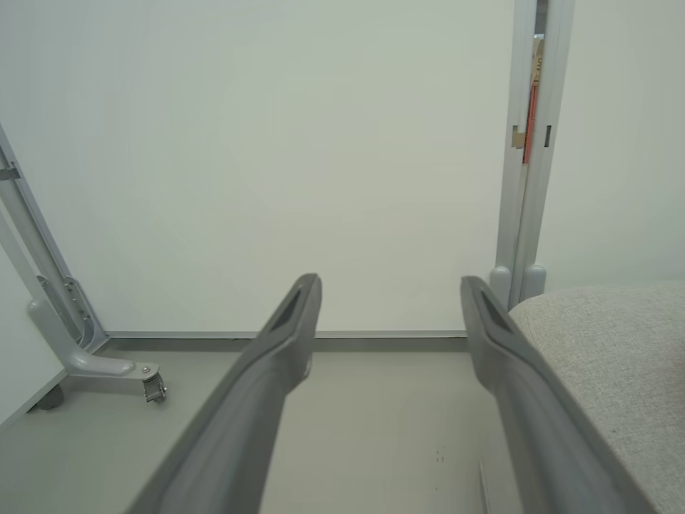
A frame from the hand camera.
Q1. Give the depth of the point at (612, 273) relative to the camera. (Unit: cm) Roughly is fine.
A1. 62 centimetres

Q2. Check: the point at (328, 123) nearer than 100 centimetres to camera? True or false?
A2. true

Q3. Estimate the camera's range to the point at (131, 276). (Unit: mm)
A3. 826 millimetres

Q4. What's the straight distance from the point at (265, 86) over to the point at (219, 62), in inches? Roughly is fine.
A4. 3 inches

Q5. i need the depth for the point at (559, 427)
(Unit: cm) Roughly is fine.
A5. 6 centimetres

